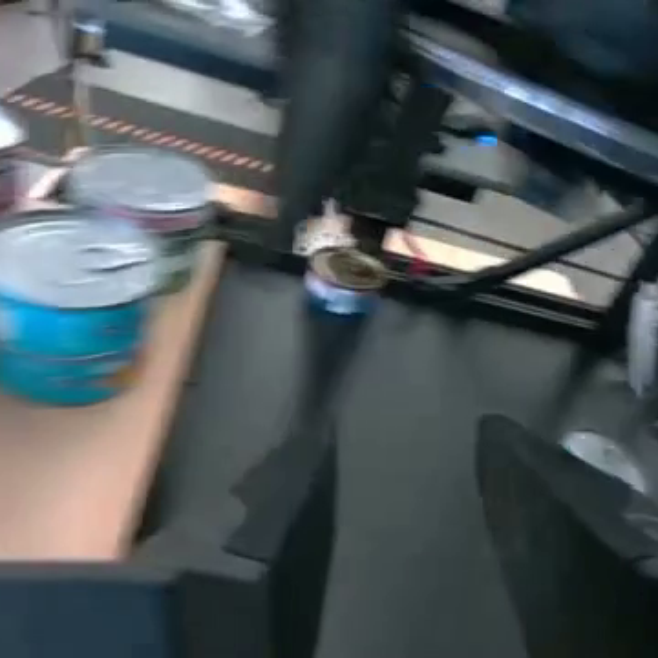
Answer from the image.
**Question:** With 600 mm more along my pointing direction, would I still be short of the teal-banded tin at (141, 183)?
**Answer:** No

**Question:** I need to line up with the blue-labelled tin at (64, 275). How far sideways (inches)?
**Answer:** The lateral shift required before the jaws line up with the blue-labelled tin at (64, 275) is 5.9 in left.

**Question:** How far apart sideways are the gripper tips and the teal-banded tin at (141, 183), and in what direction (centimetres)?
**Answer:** The side offset from the fingertips to the teal-banded tin at (141, 183) works out to 14.5 cm left.

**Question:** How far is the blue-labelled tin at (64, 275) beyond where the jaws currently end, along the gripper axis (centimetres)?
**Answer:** The fingertips would draw even with the blue-labelled tin at (64, 275) after a forward move of 17.5 cm.

